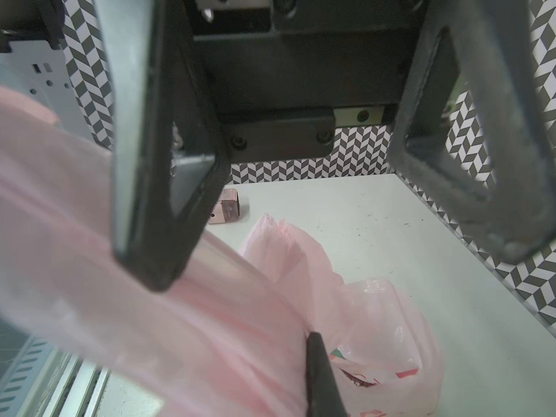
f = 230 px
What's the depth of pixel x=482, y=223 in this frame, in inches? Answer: Maybe 2.3 inches.
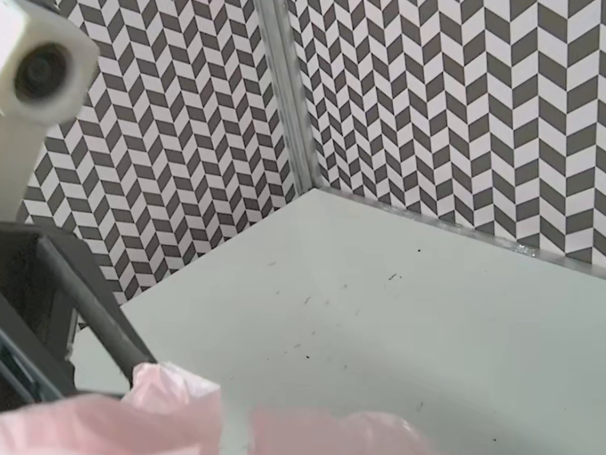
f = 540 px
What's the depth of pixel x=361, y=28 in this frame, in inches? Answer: Maybe 26.7 inches.
